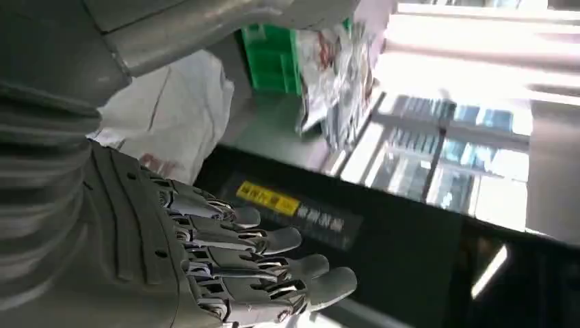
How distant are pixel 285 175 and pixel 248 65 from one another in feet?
0.801

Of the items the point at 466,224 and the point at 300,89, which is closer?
the point at 466,224

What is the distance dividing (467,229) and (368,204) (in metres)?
0.108

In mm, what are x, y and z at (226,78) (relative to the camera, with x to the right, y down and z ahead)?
(-108, -148, 496)

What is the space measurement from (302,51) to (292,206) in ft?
0.998

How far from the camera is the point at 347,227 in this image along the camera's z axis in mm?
343

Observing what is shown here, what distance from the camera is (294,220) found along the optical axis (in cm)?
36.2

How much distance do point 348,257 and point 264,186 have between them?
14.8cm

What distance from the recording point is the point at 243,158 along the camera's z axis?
447 millimetres

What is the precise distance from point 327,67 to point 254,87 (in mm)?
151

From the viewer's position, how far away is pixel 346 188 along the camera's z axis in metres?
0.383

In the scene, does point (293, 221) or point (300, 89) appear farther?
point (300, 89)

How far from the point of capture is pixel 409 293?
28.5 cm

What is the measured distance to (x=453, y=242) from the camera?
0.313m

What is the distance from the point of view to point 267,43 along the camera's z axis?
1.716 feet

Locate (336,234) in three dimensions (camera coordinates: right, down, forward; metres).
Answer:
(0.053, 0.078, 0.340)

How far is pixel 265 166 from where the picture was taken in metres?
0.430

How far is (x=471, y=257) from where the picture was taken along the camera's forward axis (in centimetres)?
30.0

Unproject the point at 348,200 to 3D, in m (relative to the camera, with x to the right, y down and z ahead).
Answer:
(0.072, 0.043, 0.370)

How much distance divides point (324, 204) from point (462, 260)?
15.9 centimetres
